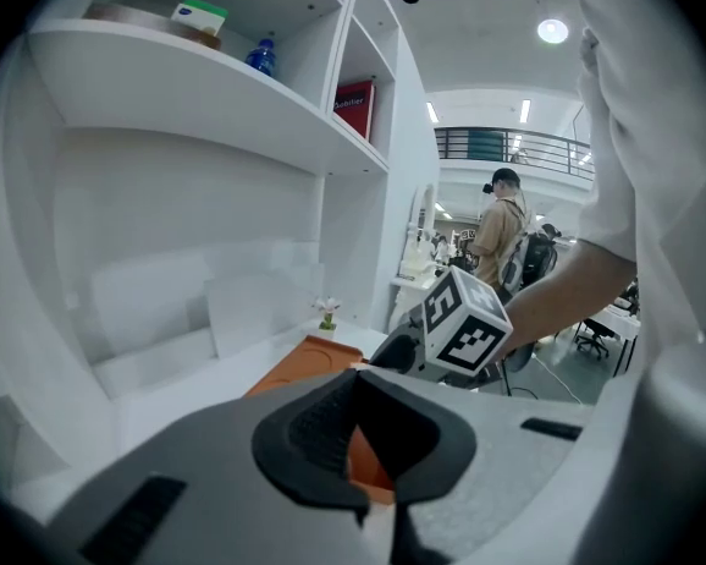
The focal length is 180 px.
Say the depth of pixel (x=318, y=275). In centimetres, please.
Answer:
65.4 cm.
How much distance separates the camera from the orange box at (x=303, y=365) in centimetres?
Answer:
33.3 cm.
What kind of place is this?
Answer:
It looks like an indoor workspace or lab with white shelving and a balcony above.
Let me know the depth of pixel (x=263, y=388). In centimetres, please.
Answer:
26.2 cm.
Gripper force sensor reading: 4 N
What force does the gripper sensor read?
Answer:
The gripper force sensor reads 4 N.
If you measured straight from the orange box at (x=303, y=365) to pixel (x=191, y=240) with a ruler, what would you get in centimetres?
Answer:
36.7 cm.
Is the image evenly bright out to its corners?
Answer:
No, the corners are dark
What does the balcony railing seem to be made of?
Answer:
Dark metal
